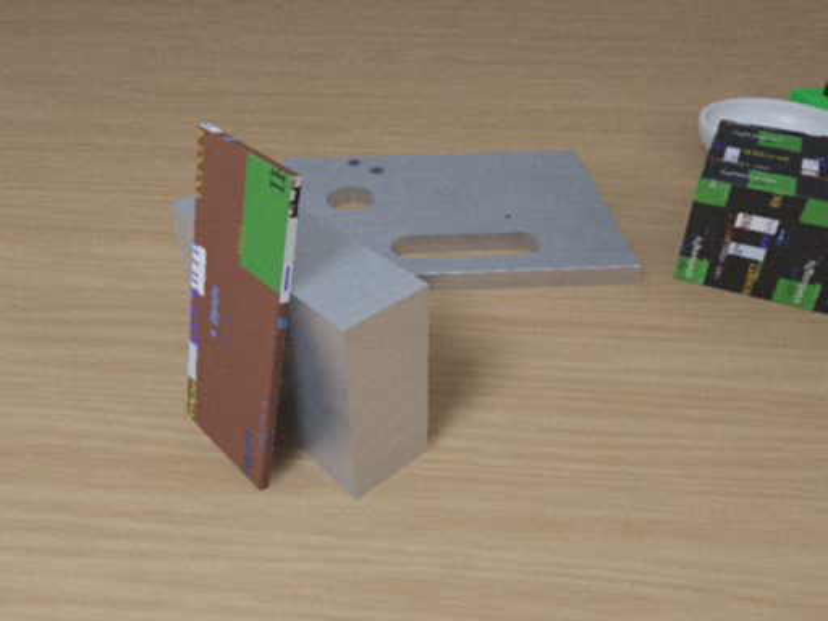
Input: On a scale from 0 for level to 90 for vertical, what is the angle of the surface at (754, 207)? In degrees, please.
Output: approx. 90°
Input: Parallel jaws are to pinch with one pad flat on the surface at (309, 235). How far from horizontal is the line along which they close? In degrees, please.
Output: approx. 90°
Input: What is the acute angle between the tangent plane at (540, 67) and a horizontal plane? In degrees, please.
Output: approx. 0°
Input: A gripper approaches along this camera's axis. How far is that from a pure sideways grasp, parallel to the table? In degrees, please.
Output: approx. 37°
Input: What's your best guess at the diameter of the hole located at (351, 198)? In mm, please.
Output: approx. 33 mm
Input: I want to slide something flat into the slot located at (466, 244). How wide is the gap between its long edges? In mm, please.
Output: approx. 26 mm
